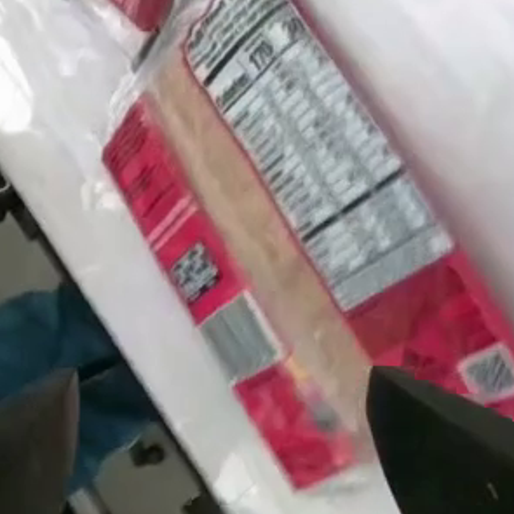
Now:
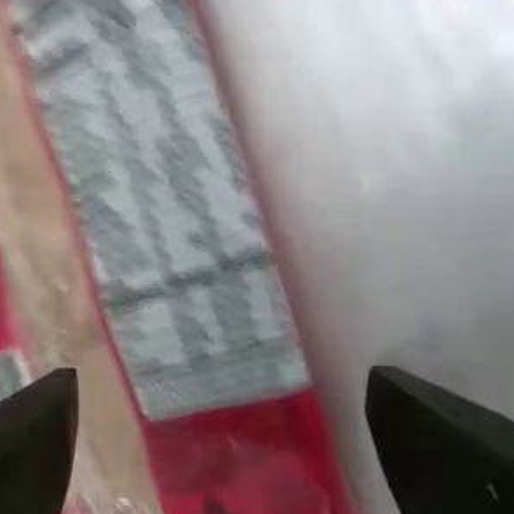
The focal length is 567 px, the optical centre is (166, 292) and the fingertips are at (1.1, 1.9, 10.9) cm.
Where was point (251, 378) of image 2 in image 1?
[412, 255]
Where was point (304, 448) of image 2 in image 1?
[463, 293]
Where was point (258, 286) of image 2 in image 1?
[402, 191]
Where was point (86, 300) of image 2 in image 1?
[287, 241]
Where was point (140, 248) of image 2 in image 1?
[314, 195]
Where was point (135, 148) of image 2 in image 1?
[298, 132]
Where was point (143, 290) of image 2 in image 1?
[324, 221]
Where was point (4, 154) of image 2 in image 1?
[210, 163]
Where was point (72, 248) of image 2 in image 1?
[270, 210]
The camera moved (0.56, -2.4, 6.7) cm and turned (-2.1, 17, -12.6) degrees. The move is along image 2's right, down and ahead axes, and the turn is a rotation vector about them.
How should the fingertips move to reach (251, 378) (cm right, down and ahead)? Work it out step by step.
Same point in image 1: (412, 255)
Lens distortion: small
Without the rotation = (412, 255) rotated by (2.1, -17, 12.6) degrees = (236, 271)
Parallax in y = 271 - 378 = -107 px
Pixels from centre = 271 - 292 = -21 px
Depth = (focal length * move down - pixels from centre * move ahead) / parallax = (567 * (-2.4) - (-21) * 6.7) / (-107) = (-1360.8 - (-140.7)) / (-107) = -1220.1 / (-107) = 11.4 cm
Right of the camera = (x - centre x) * depth / focal length = (251 - 166) * 11.4 / 567 = 1.7 cm
Down from the camera = (y - centre y) * depth / focal length = (378 - 292) * 11.4 / 567 = 1.7 cm
Offset = (right, down, depth) - fingertips = (1.7, 1.7, 11.4) - (1.1, 1.9, 10.9) = (0.6, -0.2, 0.5) cm
If I closed now, would that point be between the fingertips? yes
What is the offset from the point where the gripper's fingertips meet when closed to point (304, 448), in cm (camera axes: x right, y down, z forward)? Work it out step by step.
Same point in image 1: (463, 293)
Lens distortion: small
Without the rotation = (463, 293) rotated by (2.1, -17, 12.6) degrees = (269, 314)
Parallax in y = 314 - 448 = -134 px
Pixels from centre = 314 - 292 = 22 px
Depth = (focal length * move down - pixels from centre * move ahead) / parallax = (567 * (-2.4) - 22 * 6.7) / (-134) = (-1360.8 - 147.4) / (-134) = -1508.2 / (-134) = 11.3 cm
Right of the camera = (x - centre x) * depth / focal length = (304 - 166) * 11.3 / 567 = 2.8 cm
Down from the camera = (y - centre y) * depth / focal length = (448 - 292) * 11.3 / 567 = 3.1 cm
Offset = (right, down, depth) - fingertips = (2.8, 3.1, 11.3) - (1.1, 1.9, 10.9) = (1.7, 1.2, 0.4) cm
If I closed now, would that point be between the fingertips? maybe
